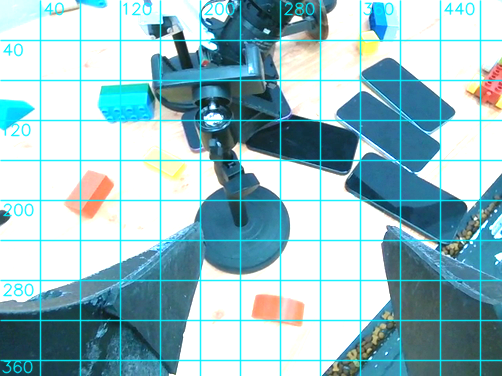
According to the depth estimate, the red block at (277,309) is 348 mm from the camera.
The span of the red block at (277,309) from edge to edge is 25 mm.
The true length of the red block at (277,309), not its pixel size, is 55 mm.
